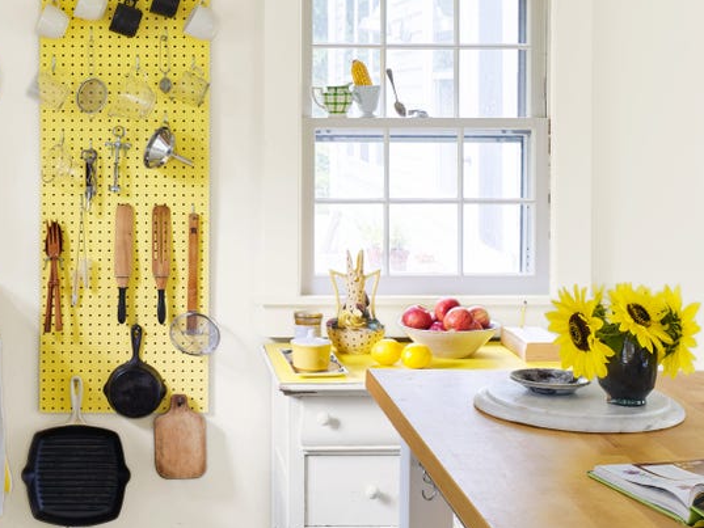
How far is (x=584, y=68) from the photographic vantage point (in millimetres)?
4348

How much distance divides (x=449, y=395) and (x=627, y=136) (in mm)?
2287

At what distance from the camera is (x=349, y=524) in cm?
379

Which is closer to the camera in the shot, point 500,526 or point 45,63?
point 500,526

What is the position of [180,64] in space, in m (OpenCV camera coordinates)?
(-0.54, -0.63, 4.24)

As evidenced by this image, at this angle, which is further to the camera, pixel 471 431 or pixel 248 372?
pixel 248 372

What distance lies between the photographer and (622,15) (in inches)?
173

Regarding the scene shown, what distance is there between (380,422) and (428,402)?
4.99 feet

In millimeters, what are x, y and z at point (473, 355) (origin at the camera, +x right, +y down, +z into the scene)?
(361, 274, 4065)

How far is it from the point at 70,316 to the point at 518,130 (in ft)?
5.14

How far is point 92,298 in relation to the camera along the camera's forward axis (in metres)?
4.28

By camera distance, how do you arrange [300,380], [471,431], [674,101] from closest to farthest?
[471,431], [300,380], [674,101]

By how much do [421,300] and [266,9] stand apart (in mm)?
1043

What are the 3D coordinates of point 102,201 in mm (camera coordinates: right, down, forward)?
(-790, -200, 4251)

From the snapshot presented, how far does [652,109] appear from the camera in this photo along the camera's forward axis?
4439 mm

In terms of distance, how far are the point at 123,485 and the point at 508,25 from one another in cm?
194

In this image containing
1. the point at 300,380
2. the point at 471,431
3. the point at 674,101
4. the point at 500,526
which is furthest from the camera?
the point at 674,101

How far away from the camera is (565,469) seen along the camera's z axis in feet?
6.13

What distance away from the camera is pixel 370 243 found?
4.43 meters

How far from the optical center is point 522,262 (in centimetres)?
448

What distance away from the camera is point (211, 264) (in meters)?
4.33

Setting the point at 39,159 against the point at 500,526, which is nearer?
the point at 500,526

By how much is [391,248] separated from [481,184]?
36 cm
